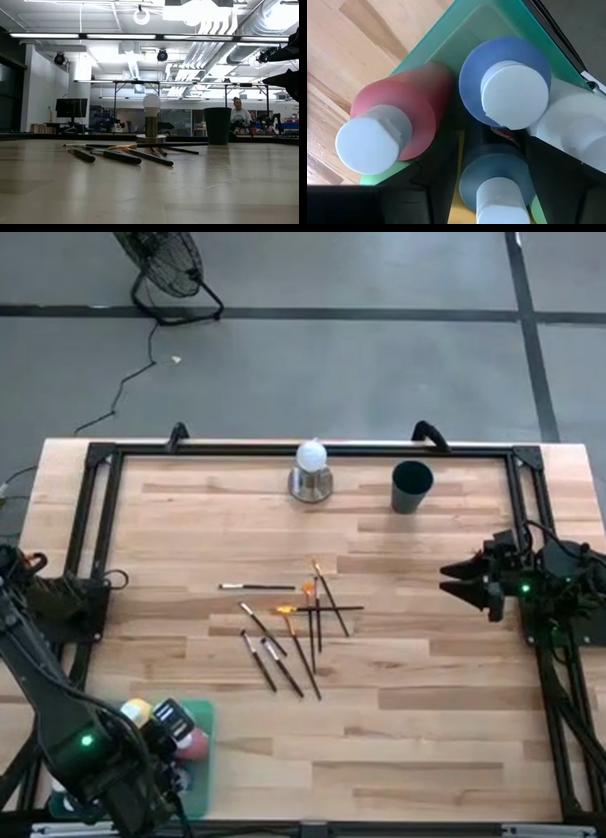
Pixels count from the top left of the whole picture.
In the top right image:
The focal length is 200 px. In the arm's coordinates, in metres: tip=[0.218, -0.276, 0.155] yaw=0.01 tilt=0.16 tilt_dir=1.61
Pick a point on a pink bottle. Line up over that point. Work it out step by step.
Pink bottle: pixel (408, 108)
Spot straight below the gripper: (493, 144)
Error right in the picture ≈ -0.043 m
Error up in the picture ≈ 0.022 m
Picture right, in the arm's axes = (cos(yaw), sin(yaw)) = (cos(0.01), sin(0.01)) = (1.000, 0.010)
Picture up, in the arm's axes = (-sin(yaw), cos(yaw)) = (-0.010, 1.000)
Move = error right * picture right + error up * picture up = -0.043 * (1.000, 0.010) + 0.022 * (-0.010, 1.000) = (-0.043, 0.022) m
New position = tip + move = (0.218, -0.276) + (-0.043, 0.022) = (0.175, -0.254) m
Distance to move = sqrt((-0.043)^2 + 0.022^2) = 0.048 m
Lined up to begin with (within 0.02 m)? 0.048 >= 0.02, so no
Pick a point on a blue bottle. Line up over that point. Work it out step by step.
Blue bottle: pixel (494, 177)
Spot straight below the gripper: (493, 144)
Error right in the picture ≈ 0.001 m
Error up in the picture ≈ -0.017 m
Picture right, in the arm's axes = (cos(yaw), sin(yaw)) = (cos(0.01), sin(0.01)) = (1.000, 0.010)
Picture up, in the arm's axes = (-sin(yaw), cos(yaw)) = (-0.010, 1.000)
Move = error right * picture right + error up * picture up = 0.001 * (1.000, 0.010) + (-0.017) * (-0.010, 1.000) = (0.001, -0.017) m
New position = tip + move = (0.218, -0.276) + (0.001, -0.017) = (0.219, -0.293) m
Distance to move = sqrt(0.001^2 + (-0.017)^2) = 0.017 m
Lined up to begin with (within 0.02 m)? 0.017 < 0.02, so yes
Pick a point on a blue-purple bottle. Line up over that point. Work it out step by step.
Blue-purple bottle: pixel (505, 77)
Spot straight below the gripper: (493, 144)
Error right in the picture ≈ 0.003 m
Error up in the picture ≈ 0.038 m
Picture right, in the arm's axes = (cos(yaw), sin(yaw)) = (cos(0.01), sin(0.01)) = (1.000, 0.010)
Picture up, in the arm's axes = (-sin(yaw), cos(yaw)) = (-0.010, 1.000)
Move = error right * picture right + error up * picture up = 0.003 * (1.000, 0.010) + 0.038 * (-0.010, 1.000) = (0.003, 0.038) m
New position = tip + move = (0.218, -0.276) + (0.003, 0.038) = (0.221, -0.238) m
Distance to move = sqrt(0.003^2 + 0.038^2) = 0.038 m
Lined up to begin with (within 0.02 m)? 0.038 >= 0.02, so no
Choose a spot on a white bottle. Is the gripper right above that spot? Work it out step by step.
White bottle: pixel (586, 127)
Spot straight below the gripper: (493, 144)
Error right in the picture ≈ 0.044 m
Error up in the picture ≈ 0.015 m
Picture right, in the arm's axes = (cos(yaw), sin(yaw)) = (cos(0.01), sin(0.01)) = (1.000, 0.010)
Picture up, in the arm's axes = (-sin(yaw), cos(yaw)) = (-0.010, 1.000)
Move = error right * picture right + error up * picture up = 0.044 * (1.000, 0.010) + 0.015 * (-0.010, 1.000) = (0.044, 0.015) m
New position = tip + move = (0.218, -0.276) + (0.044, 0.015) = (0.262, -0.261) m
Distance to move = sqrt(0.044^2 + 0.015^2) = 0.046 m
Lined up (within 0.02 m)? 0.046 >= 0.02, so no
